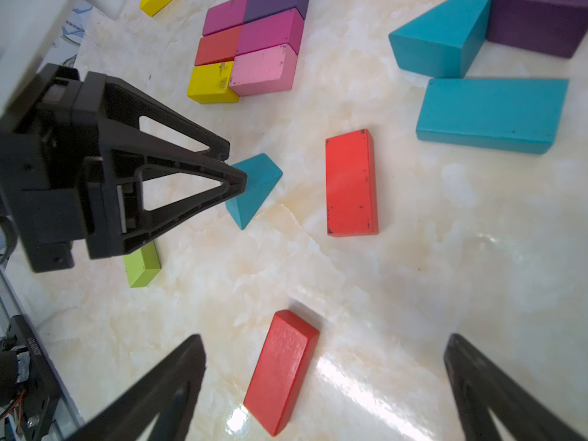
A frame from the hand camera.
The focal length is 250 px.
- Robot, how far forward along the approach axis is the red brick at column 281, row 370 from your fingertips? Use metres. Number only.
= 0.033
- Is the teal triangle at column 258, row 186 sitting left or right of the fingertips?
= left
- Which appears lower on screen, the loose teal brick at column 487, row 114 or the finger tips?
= the finger tips
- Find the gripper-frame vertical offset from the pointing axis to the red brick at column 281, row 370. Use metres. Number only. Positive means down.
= 0.063
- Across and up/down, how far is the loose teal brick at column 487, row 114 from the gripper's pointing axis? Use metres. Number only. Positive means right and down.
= 0.081, -0.073
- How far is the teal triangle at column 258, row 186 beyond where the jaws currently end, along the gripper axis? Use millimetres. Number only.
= 114
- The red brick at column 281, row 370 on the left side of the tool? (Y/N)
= Y
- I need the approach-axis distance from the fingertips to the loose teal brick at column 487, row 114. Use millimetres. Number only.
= 69
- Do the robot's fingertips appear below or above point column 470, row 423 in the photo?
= above
